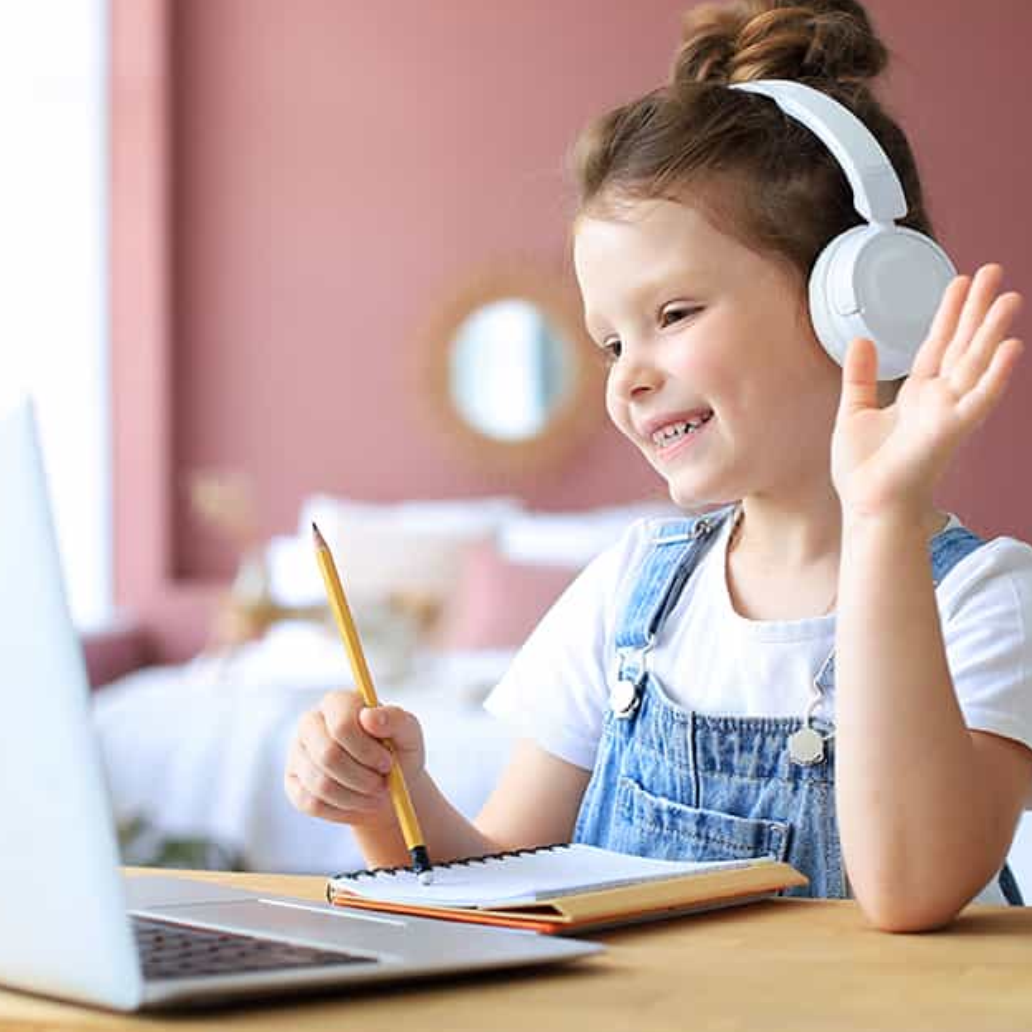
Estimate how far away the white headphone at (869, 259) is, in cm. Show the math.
Edges: (800, 83), (900, 381)
True size across the view ≈ 18.3 cm
Apparent size = sqrt((900 - 800)^2 + (381 - 83)^2) = 314 px
Focal length ≈ 2100 px
Depth = focal length * true size / apparent size = 2100 * 18.3 / 314 = 122.4 cm
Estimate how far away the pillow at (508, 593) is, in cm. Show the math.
Edges: (462, 569), (561, 594)
True size across the view ≈ 25.0 cm
Apparent size = sqrt((561 - 462)^2 + (594 - 569)^2) = 102 px
Depth = focal length * true size / apparent size = 2100 * 25.0 / 102 = 514.7 cm
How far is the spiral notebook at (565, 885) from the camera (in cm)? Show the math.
Edges: (335, 906), (793, 866)
True size across the view ≈ 23.0 cm
Apparent size = sqrt((793 - 335)^2 + (906 - 866)^2) = 460 px
Depth = focal length * true size / apparent size = 2100 * 23.0 / 460 = 105.0 cm
